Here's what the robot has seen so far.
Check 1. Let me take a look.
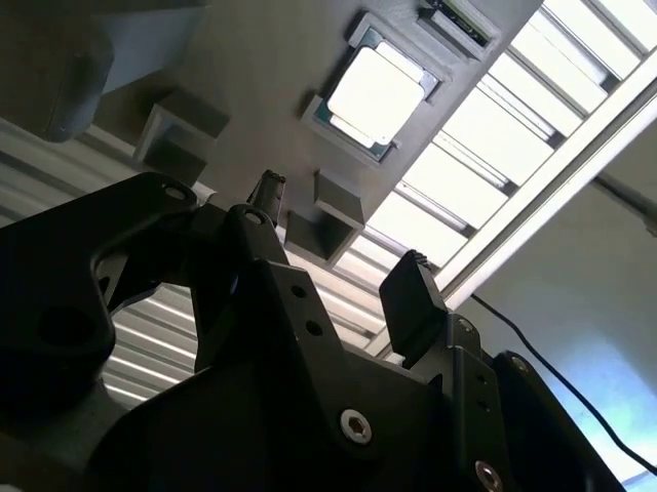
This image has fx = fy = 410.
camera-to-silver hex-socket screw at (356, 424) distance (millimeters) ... 63
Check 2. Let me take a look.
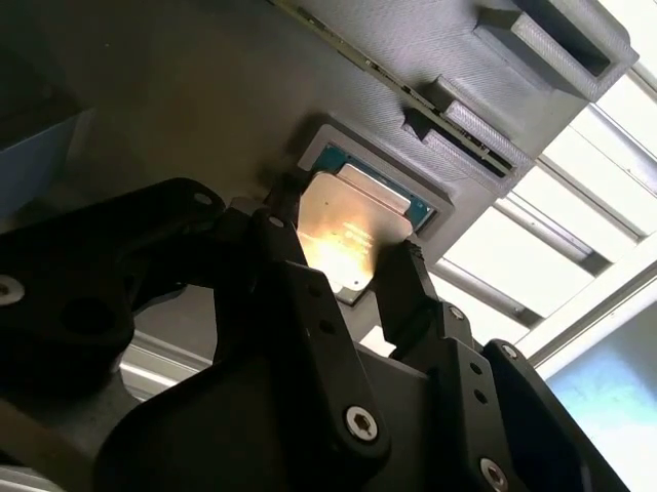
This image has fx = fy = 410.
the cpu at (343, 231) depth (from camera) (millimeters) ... 146
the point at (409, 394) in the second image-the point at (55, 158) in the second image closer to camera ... point at (409, 394) in the second image
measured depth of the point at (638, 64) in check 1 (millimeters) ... 232
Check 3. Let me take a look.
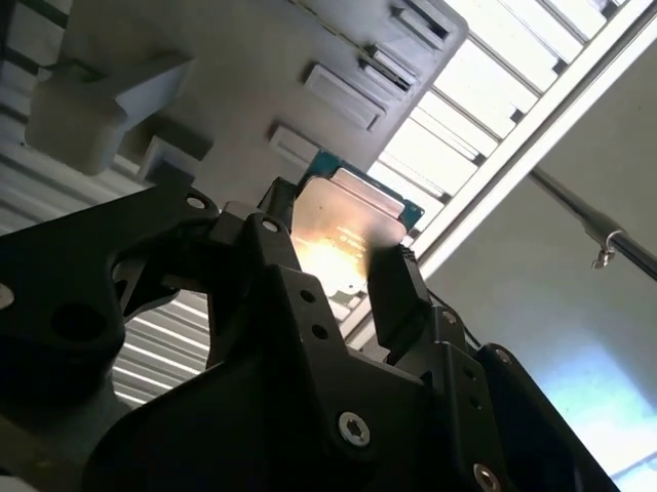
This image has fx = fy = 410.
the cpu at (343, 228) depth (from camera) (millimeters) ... 139
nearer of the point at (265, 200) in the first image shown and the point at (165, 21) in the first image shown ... point at (265, 200) in the first image shown
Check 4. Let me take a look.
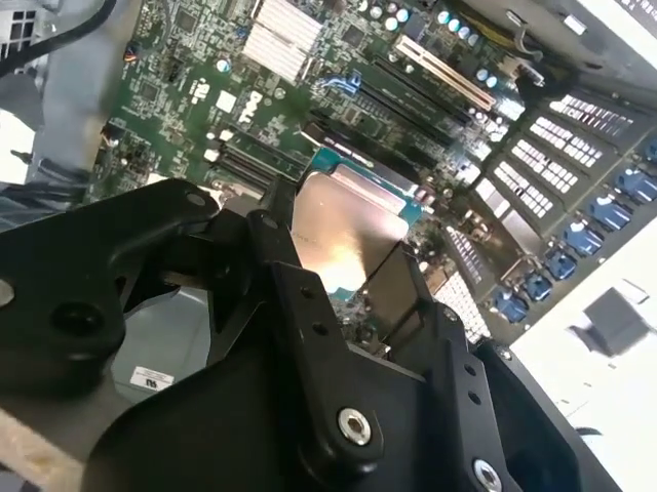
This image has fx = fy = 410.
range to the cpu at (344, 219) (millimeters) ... 145
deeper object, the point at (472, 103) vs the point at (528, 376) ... point at (472, 103)
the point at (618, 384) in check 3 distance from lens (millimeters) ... 1771
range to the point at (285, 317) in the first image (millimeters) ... 77
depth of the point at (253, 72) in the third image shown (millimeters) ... 272
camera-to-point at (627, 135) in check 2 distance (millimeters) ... 154
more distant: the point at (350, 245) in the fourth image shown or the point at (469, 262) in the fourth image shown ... point at (469, 262) in the fourth image shown
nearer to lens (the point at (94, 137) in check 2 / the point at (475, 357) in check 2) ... point at (475, 357) in check 2
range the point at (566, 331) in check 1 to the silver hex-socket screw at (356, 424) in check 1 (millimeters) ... 1506
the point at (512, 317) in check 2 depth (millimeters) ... 204
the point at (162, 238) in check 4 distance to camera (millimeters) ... 91
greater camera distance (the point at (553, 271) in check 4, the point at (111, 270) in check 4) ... point at (553, 271) in check 4
